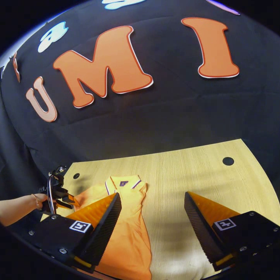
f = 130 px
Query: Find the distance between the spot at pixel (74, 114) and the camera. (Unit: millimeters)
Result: About 547 millimeters
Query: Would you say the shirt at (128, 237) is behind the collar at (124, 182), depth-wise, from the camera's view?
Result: No
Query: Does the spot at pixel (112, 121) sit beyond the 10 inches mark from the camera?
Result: Yes
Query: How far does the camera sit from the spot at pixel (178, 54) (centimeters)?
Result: About 28.7 centimeters
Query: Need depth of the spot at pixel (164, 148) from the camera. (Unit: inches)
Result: About 24.1 inches
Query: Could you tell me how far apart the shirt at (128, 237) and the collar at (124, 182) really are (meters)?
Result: About 0.280 meters
